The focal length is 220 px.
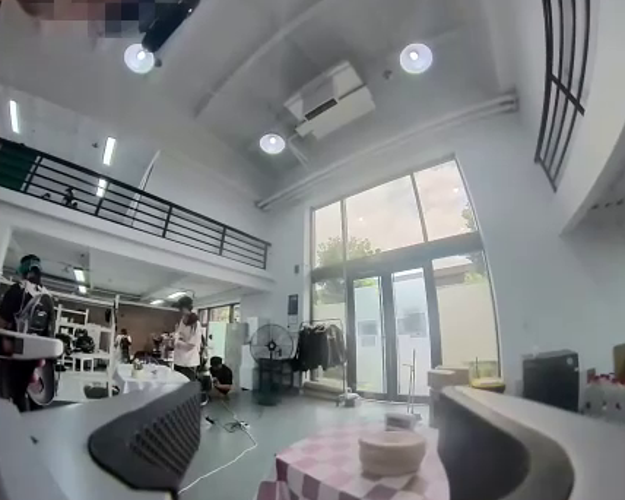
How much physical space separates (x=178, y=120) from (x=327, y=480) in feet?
20.59

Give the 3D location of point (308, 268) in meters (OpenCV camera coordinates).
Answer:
(-0.081, 0.410, 4.995)

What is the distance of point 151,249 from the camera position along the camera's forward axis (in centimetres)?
330.7

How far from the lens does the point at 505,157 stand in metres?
2.93

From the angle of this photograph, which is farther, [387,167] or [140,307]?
[140,307]

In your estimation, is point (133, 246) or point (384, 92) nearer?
point (133, 246)

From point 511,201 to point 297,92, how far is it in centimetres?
398.5

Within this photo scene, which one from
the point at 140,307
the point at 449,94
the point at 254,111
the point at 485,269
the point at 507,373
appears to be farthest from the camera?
the point at 140,307

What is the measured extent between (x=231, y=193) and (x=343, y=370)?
4.79 m

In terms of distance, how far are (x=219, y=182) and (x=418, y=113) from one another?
4.67m

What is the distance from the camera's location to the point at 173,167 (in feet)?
14.31

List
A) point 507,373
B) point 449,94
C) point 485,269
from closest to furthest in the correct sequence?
point 507,373 → point 485,269 → point 449,94

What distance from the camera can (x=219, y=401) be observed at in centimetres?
314.4

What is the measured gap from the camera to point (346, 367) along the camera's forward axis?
3773mm

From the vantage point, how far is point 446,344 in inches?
114.60

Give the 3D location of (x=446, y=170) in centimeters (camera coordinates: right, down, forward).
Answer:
(252.8, -158.4, 381.3)

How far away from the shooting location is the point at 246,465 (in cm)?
132.1

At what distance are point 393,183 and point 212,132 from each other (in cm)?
439.9

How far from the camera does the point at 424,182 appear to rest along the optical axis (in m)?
4.03

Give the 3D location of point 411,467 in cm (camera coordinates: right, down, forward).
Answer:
(28.9, 61.3, 42.0)

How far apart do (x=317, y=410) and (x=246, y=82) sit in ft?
20.35

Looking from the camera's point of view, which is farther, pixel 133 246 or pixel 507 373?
pixel 133 246

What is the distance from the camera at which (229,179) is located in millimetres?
5302
